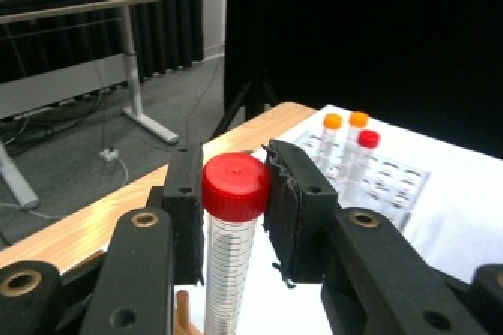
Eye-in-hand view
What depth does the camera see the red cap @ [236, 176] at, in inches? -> The depth is 3.4 inches.
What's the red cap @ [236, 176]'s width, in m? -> About 0.018 metres across.
